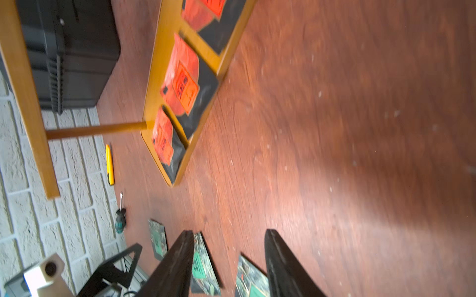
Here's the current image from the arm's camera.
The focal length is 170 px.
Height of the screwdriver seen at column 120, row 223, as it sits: 2cm
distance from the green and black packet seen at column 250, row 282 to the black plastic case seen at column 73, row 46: 45cm
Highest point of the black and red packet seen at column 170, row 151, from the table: 2cm
